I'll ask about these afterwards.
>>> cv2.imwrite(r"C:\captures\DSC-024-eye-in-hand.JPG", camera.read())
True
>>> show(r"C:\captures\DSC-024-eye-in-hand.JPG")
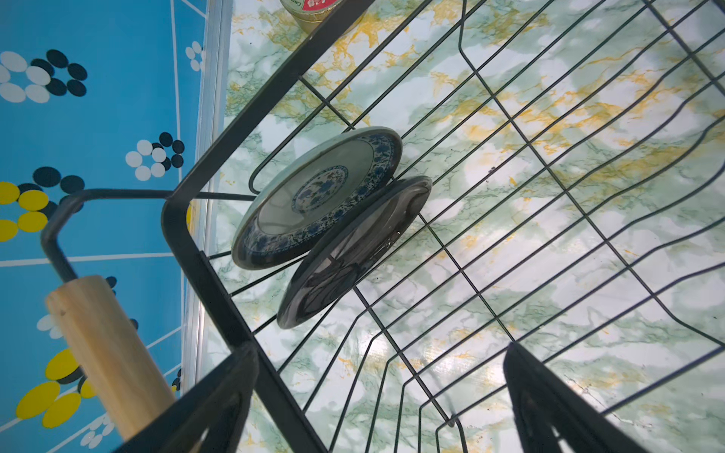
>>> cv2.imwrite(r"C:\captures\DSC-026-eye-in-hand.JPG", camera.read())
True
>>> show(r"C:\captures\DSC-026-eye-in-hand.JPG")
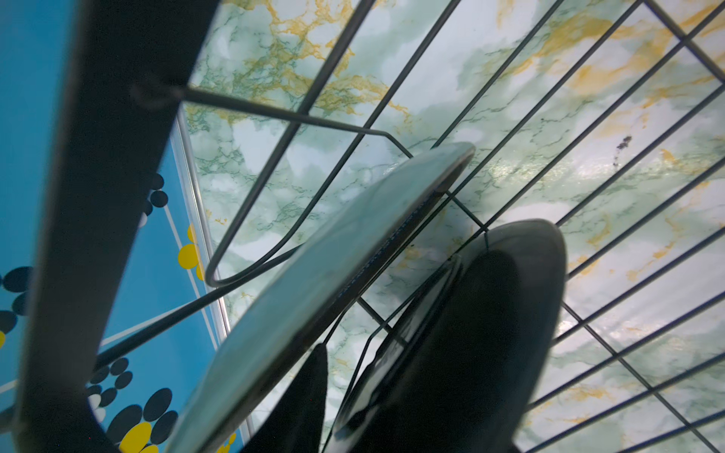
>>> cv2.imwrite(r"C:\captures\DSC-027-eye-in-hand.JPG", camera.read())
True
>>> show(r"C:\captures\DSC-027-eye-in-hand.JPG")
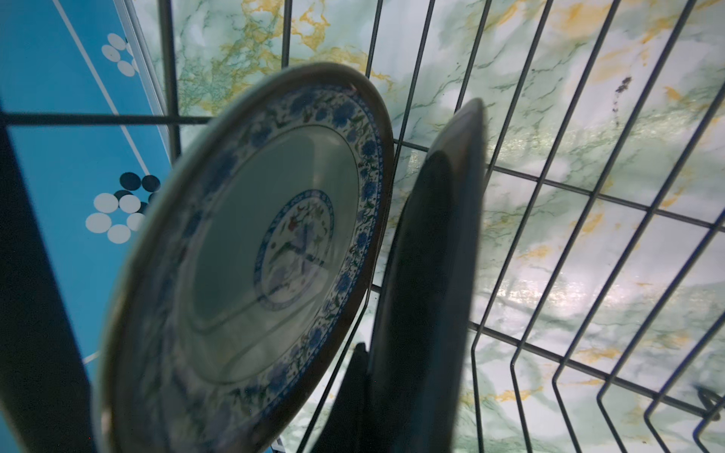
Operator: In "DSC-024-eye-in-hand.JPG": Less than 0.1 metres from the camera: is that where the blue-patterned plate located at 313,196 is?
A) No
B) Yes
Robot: A
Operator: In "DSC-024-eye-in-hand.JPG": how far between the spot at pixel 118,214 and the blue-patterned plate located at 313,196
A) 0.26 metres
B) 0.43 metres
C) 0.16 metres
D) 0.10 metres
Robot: A
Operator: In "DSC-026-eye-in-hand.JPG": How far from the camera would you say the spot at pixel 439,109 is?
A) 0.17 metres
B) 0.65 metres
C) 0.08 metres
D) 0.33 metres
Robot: A
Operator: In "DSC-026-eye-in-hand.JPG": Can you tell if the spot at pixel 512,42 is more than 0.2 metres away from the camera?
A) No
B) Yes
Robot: A
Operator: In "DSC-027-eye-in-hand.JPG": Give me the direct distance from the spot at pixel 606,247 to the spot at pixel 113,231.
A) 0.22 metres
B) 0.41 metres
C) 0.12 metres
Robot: B
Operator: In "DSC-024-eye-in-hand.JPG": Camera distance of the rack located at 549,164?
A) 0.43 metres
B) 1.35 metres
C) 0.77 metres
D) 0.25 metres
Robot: D
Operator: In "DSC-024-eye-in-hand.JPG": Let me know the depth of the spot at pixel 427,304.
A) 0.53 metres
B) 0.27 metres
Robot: B
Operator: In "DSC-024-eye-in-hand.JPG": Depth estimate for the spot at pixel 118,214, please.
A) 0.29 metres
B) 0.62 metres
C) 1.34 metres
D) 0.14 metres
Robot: A
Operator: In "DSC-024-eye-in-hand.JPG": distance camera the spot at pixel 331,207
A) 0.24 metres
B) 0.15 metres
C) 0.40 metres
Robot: A
